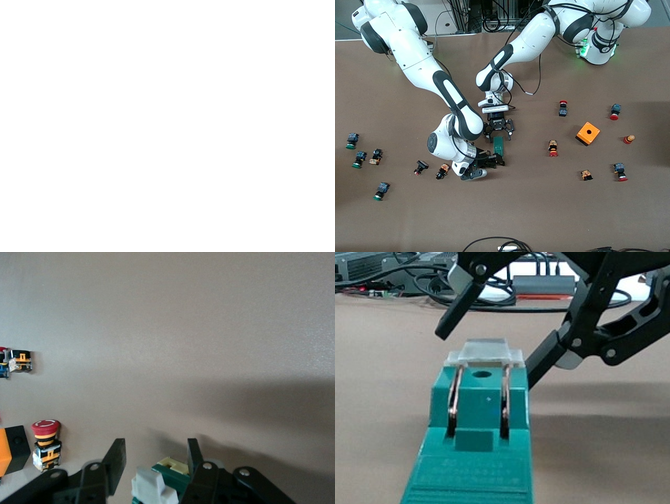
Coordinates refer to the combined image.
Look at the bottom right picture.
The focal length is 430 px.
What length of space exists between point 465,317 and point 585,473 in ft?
1.121

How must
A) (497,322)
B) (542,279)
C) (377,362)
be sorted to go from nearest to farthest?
(377,362) → (497,322) → (542,279)

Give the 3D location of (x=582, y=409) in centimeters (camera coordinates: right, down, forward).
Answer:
(5.0, 2.0, 27.4)

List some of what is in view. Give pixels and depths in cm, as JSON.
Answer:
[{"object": "switch", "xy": [465, 500], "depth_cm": 13.9}, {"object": "white lever", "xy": [484, 352], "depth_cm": 21.8}]

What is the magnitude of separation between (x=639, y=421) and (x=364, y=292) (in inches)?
20.56

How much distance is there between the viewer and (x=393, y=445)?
0.752 feet

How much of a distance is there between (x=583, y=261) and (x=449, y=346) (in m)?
0.221

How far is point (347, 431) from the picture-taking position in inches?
9.60

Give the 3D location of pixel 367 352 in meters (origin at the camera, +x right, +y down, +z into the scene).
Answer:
(-0.123, -0.023, 0.386)

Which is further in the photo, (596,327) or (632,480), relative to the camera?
(596,327)

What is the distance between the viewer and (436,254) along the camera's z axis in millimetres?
741

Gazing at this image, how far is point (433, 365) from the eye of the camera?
0.353 metres

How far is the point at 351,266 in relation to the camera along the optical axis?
69.4 cm

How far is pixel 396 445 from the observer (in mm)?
229

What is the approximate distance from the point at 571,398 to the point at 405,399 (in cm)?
11.2

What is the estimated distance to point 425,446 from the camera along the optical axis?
0.169m

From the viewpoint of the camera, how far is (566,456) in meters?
0.221

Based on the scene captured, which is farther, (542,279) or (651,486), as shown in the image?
(542,279)
